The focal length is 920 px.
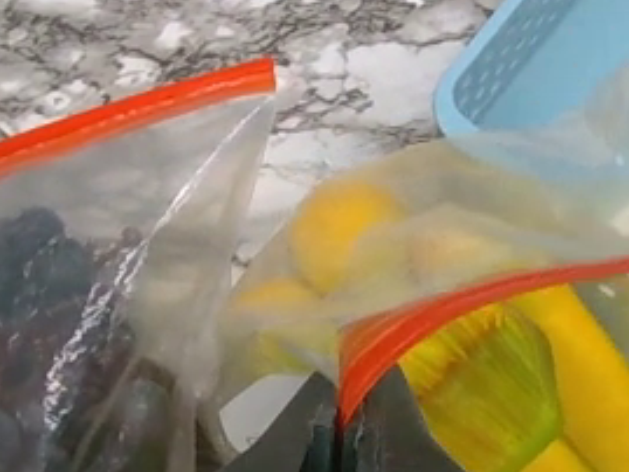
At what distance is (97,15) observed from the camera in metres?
0.425

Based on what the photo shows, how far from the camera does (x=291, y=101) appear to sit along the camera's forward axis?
41.2 cm

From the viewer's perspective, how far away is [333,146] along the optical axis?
405mm

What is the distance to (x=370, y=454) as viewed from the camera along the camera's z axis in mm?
100

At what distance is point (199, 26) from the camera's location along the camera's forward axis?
0.423 m

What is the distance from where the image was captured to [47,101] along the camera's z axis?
1.355 ft

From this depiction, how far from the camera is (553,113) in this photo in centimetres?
40.5

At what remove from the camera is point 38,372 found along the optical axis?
282 mm

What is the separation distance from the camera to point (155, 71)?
1.368 ft
